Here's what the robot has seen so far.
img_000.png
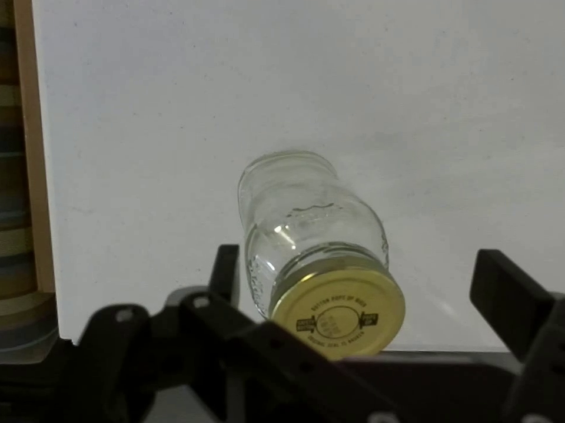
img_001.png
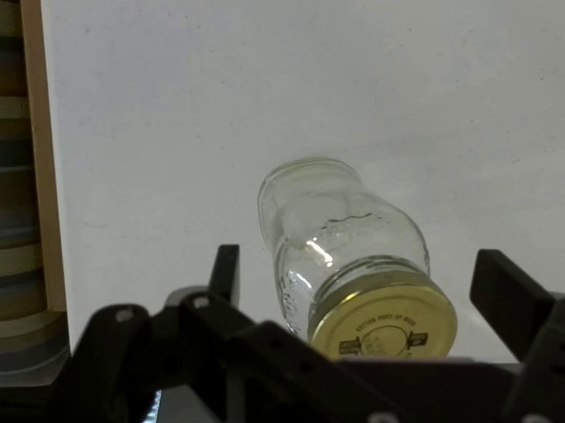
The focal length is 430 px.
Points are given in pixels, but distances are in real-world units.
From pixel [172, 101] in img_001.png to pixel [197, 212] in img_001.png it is 8.7 centimeters.
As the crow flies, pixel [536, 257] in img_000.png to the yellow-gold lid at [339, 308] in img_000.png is 31.2 centimeters.
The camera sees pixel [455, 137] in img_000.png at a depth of 36.6 centimeters.
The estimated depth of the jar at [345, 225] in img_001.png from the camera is 21.4 centimeters.
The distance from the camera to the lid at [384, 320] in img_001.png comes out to 18.2 centimeters.
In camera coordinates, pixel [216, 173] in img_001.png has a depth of 33.1 centimeters.
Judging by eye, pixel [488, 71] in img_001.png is 33.1 centimeters from the camera.
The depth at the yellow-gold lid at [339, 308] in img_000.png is 20.1 centimeters.
